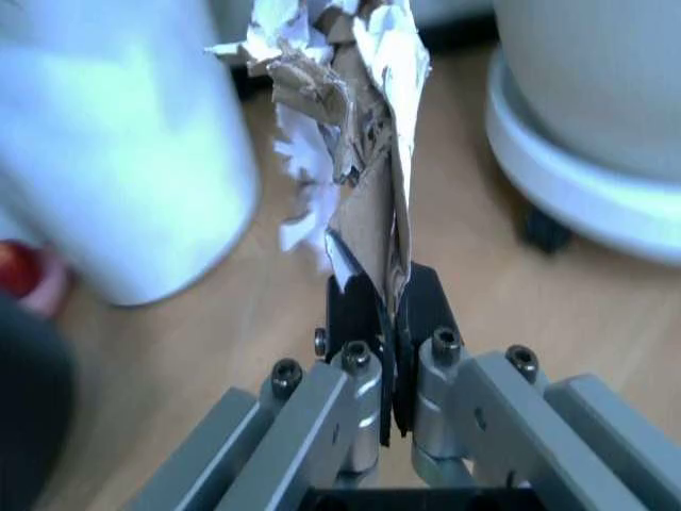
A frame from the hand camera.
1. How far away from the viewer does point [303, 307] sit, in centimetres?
The camera is 53.3 centimetres from point [303, 307].
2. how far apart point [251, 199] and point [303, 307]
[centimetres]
I'd say 18.1 centimetres.
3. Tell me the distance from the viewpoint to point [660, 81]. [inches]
Close to 11.4 inches.
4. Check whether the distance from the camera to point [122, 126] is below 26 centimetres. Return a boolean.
false
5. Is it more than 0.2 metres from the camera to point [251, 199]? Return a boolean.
true
